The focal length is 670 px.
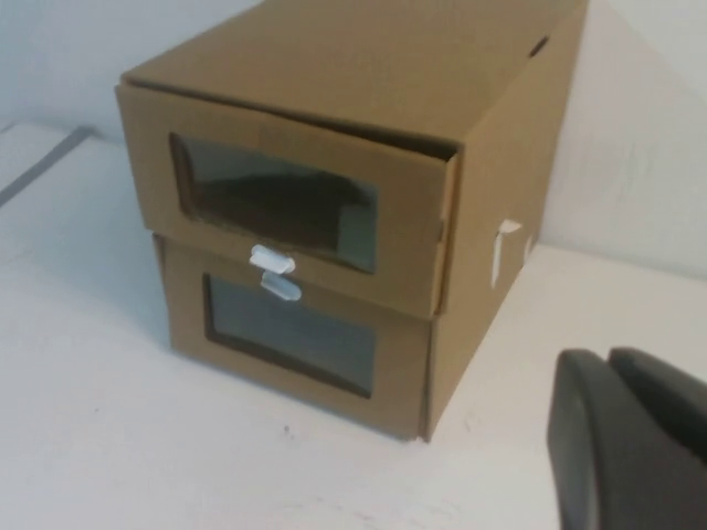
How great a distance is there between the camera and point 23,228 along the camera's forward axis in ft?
2.859

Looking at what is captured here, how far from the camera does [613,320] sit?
2.234 ft

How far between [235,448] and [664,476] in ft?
1.752

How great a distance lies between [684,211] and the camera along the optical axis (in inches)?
27.81

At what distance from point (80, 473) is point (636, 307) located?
554mm

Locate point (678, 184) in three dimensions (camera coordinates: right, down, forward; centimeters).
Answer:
(34.4, -9.0, 69.4)

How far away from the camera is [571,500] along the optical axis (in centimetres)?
10.4

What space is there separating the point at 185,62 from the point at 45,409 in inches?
13.22

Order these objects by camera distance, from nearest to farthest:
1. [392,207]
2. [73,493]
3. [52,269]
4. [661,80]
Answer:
[392,207], [73,493], [661,80], [52,269]

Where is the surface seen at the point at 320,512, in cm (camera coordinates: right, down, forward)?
(-1.8, 18.5, 51.4)

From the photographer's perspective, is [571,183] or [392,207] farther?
[571,183]

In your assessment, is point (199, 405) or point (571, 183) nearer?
point (199, 405)

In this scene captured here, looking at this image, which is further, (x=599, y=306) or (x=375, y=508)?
(x=599, y=306)

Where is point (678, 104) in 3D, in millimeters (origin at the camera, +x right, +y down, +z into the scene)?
(323, -163, 650)

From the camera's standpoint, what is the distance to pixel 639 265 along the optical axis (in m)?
0.756

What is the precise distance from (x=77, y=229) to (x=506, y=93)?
603 millimetres

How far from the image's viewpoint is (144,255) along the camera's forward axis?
31.88 inches

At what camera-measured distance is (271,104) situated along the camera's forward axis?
1.558ft

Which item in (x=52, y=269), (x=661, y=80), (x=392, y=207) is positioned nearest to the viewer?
(x=392, y=207)

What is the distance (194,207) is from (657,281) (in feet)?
1.637

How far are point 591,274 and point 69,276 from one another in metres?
0.594

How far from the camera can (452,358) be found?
0.565 meters

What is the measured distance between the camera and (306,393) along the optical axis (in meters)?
0.602
